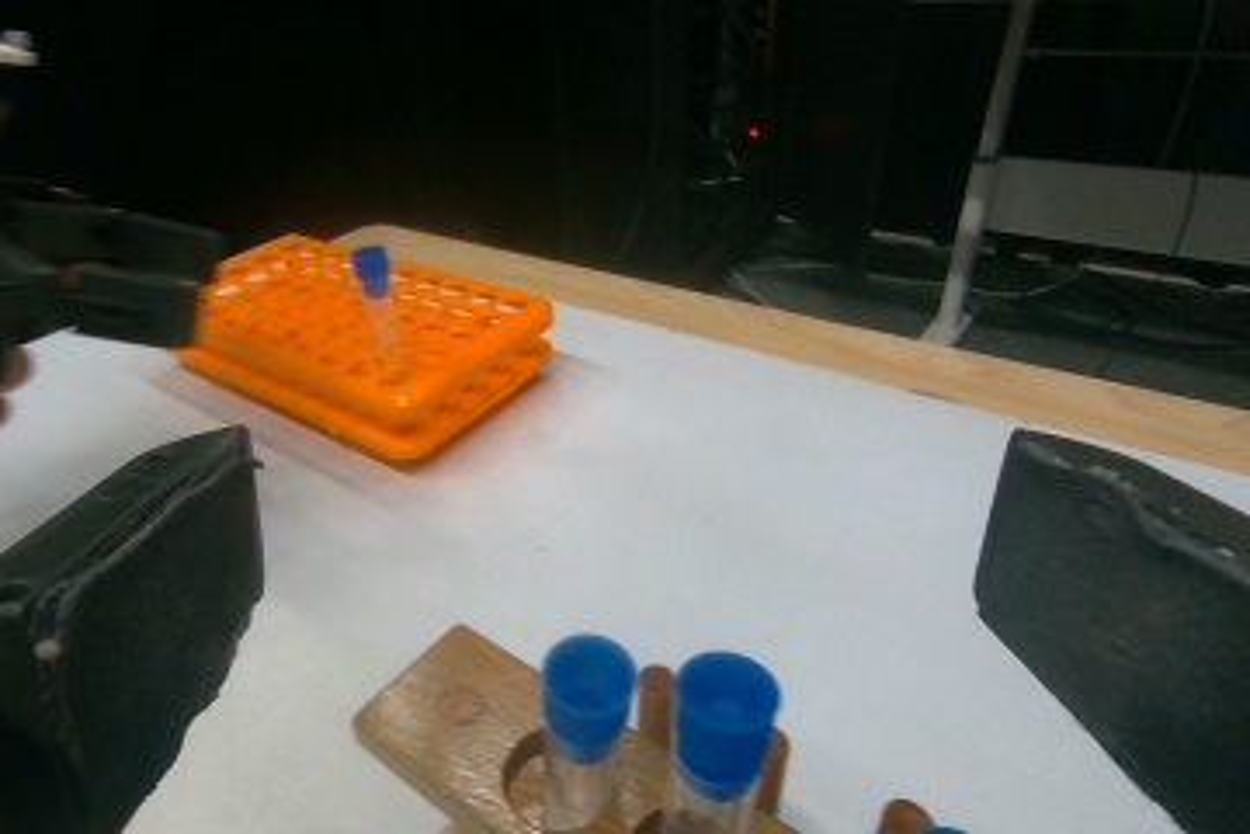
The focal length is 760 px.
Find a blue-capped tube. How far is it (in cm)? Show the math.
Position in the image: (588, 665)
Edge pixels: (546, 731), (619, 731)
Apparent span = 619 − 546 = 73 px
Actual span ≈ 1.3 cm
Distance from the camera = focal length × actual span ÷ apparent span = 760 × 1.3 ÷ 73 = 13.5 cm
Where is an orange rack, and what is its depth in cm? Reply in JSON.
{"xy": [282, 349], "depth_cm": 40.5}
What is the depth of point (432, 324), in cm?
41.4
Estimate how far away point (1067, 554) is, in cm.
7.6
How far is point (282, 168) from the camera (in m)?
1.40
